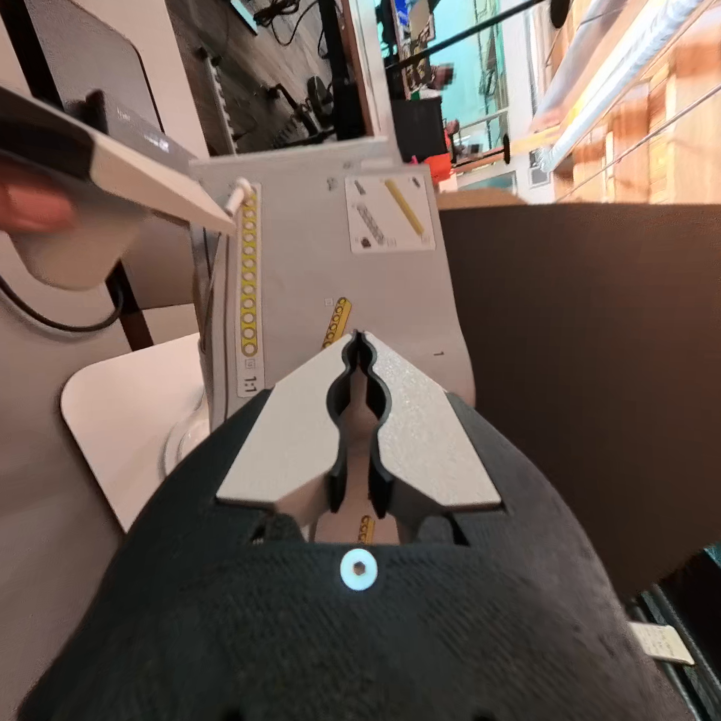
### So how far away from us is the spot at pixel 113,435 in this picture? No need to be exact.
23 cm

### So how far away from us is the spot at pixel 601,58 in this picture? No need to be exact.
354 cm

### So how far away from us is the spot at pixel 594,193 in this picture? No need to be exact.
467 cm

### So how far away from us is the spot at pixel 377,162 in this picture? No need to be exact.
18 cm

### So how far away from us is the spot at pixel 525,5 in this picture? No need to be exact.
211 cm

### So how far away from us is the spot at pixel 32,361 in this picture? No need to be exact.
20 cm

